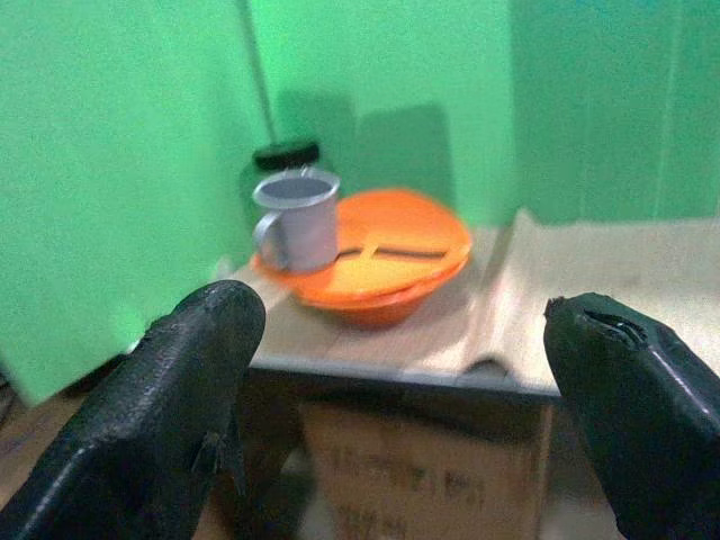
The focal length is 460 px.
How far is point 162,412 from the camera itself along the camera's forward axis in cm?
6.2

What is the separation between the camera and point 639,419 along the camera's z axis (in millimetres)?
70

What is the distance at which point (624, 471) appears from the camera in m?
0.073

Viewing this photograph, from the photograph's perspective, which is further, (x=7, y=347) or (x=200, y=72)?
(x=200, y=72)

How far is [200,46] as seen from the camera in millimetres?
548

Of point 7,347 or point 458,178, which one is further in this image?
point 458,178

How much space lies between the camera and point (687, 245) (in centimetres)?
49.8

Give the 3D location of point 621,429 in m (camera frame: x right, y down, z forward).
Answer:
(0.042, 0.026, 0.074)

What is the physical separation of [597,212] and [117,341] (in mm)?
577

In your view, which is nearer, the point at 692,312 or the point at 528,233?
the point at 692,312

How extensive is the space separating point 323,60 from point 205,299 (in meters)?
0.586

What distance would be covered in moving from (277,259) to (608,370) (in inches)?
15.66

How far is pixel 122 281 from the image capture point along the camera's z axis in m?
0.476

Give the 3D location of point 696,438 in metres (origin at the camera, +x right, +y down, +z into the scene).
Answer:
(0.044, 0.023, 0.061)

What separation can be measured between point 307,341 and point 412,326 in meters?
0.106

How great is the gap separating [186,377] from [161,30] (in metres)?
0.550

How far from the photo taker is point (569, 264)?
1.656 ft

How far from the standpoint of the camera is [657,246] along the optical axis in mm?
507

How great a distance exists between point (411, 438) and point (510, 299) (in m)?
0.264

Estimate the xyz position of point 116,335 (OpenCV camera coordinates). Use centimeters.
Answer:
(-25.8, 6.9, 47.6)

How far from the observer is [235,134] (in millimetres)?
603
